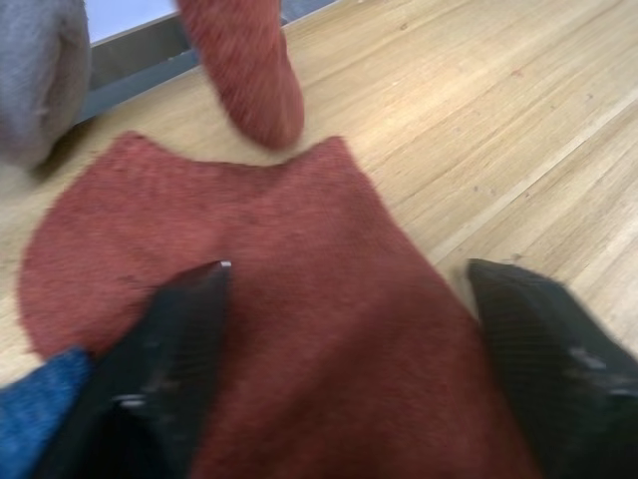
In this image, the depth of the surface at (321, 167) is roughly 0.122 meters.
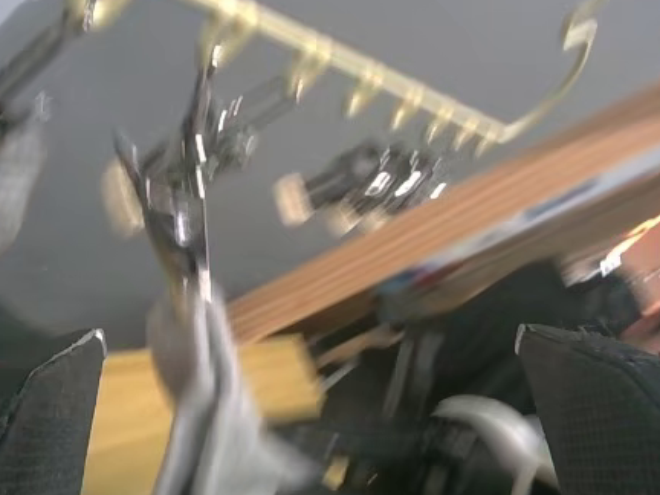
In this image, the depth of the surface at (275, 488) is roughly 0.189 meters.
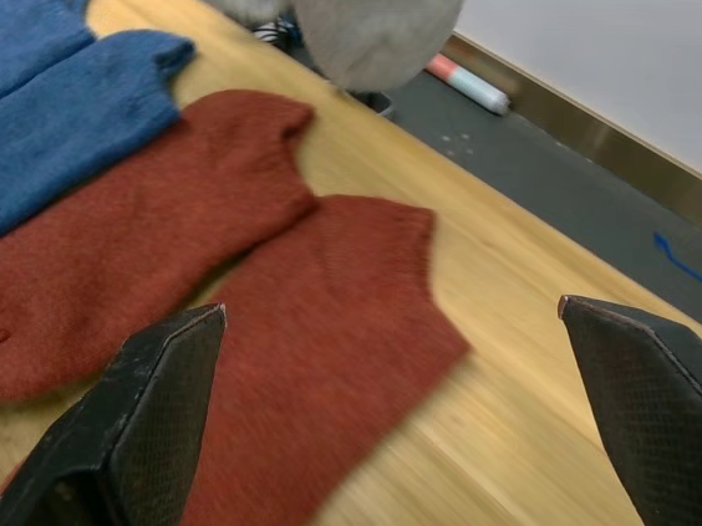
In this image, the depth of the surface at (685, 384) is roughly 0.066 meters.
